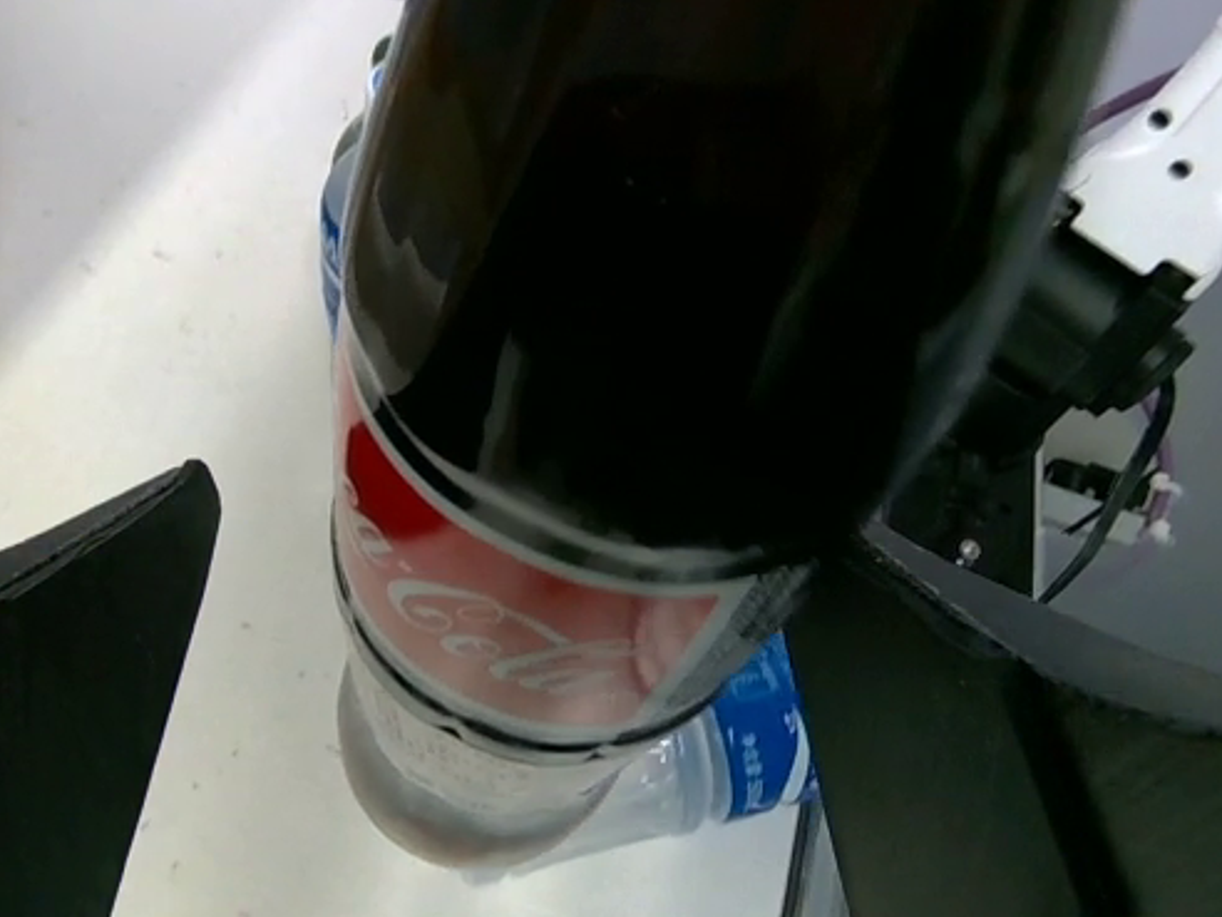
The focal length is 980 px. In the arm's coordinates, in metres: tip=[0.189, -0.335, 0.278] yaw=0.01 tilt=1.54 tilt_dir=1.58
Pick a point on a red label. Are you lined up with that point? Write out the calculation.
Red label: at (545, 654)
Where the gripper would land if lowered straight down: (437, 863)
Error right in the image ≈ 0.005 m
Error up in the image ≈ -0.038 m, ignoring height (the point only appears above the landing spot because of the viewpoint)
Image right, in the arm's axes = (cos(yaw), sin(yaw)) = (cos(0.01), sin(0.01)) = (1.000, 0.010)
Image up, in the arm's axes = (-sin(yaw), cos(yaw)) = (-0.010, 1.000)
Move = error right × image right + error up × image up = 0.005 × (1.000, 0.010) + (-0.038) × (-0.010, 1.000) = (0.005, -0.038) m
Target = tip + move = (0.189, -0.335) + (0.005, -0.038) = (0.194, -0.373) m
Distance to move = √(0.005² + (-0.038)²) = 0.038 m
Lined up (within 0.02 m)? 0.038 ≥ 0.02, so no
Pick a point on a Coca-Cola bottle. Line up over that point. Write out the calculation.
Coca-Cola bottle: at (748, 45)
Where the gripper would land if lowered straight down: (437, 863)
Error right in the image ≈ 0.010 m
Error up in the image ≈ -0.027 m, ignoring height (the point only appears above the landing spot because of the viewpoint)
Image right, in the arm's axes = (cos(yaw), sin(yaw)) = (cos(0.01), sin(0.01)) = (1.000, 0.010)
Image up, in the arm's axes = (-sin(yaw), cos(yaw)) = (-0.010, 1.000)
Move = error right × image right + error up × image up = 0.010 × (1.000, 0.010) + (-0.027) × (-0.010, 1.000) = (0.010, -0.027) m
Target = tip + move = (0.189, -0.335) + (0.010, -0.027) = (0.199, -0.362) m
Distance to move = √(0.010² + (-0.027)²) = 0.029 m
Lined up before moving (within 0.02 m)? 0.029 ≥ 0.02, so no
